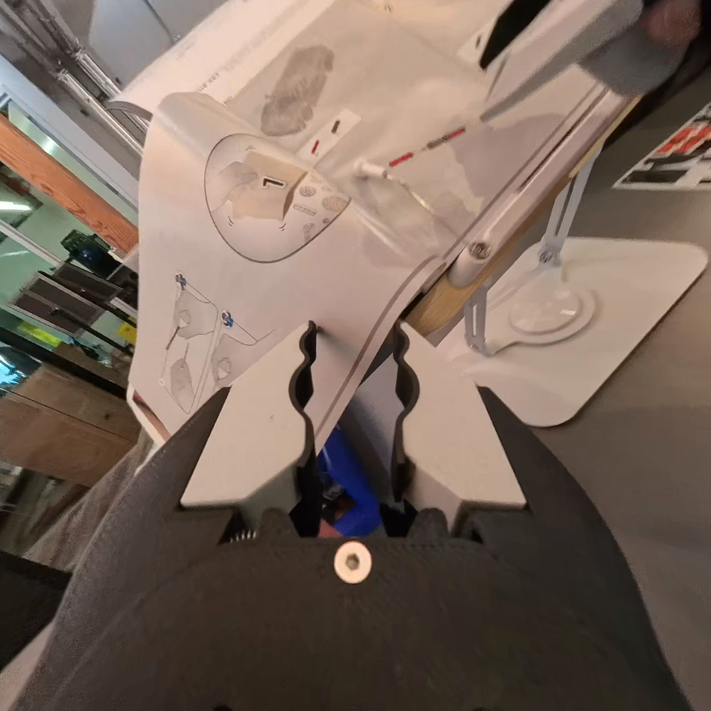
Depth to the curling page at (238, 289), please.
Roughly 0.171 m.
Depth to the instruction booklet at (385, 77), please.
Roughly 0.205 m.
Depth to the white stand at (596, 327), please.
Roughly 0.283 m.
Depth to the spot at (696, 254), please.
Roughly 0.269 m.
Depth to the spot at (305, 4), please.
Roughly 0.231 m.
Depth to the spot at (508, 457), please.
Roughly 0.071 m.
